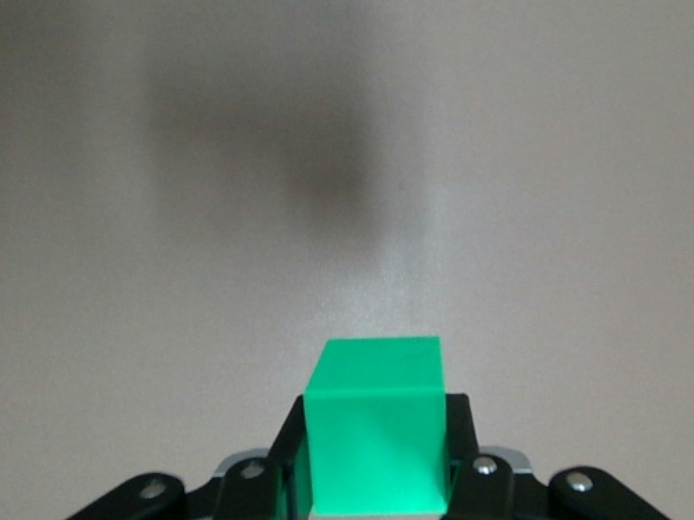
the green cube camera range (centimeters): 13.1
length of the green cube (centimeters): 5.0
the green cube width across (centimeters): 3.4
